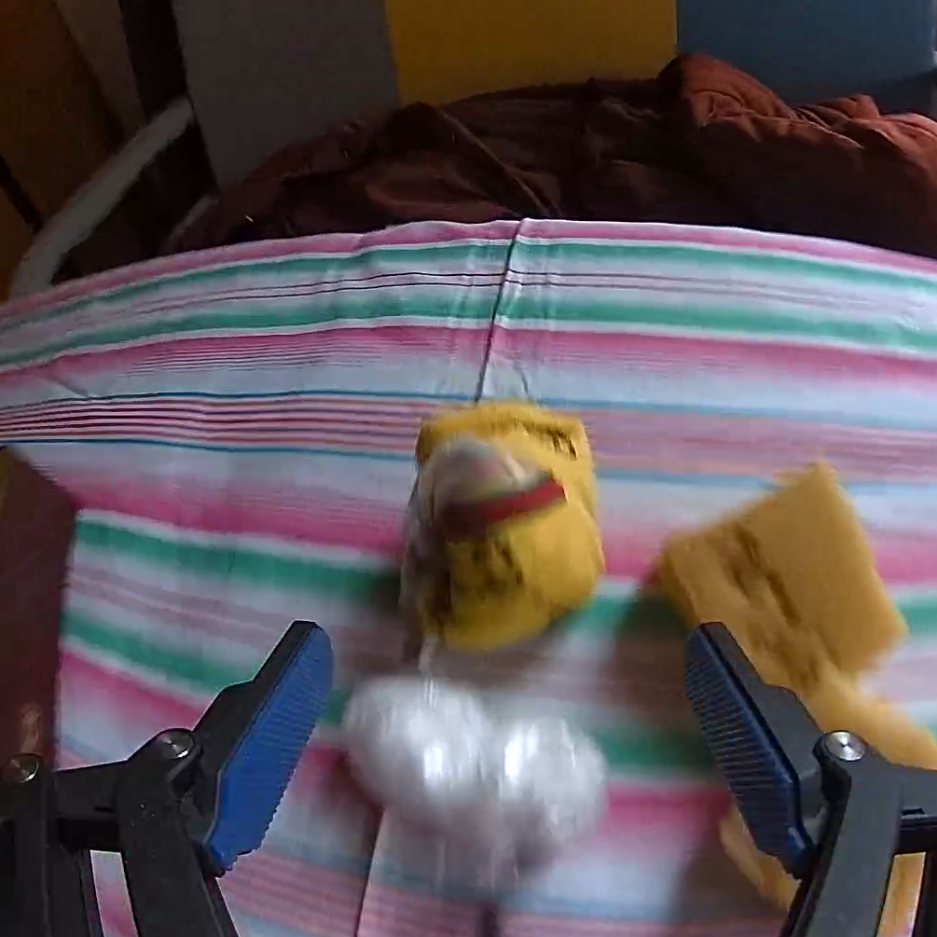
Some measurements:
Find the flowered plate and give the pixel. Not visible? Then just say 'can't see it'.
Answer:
can't see it
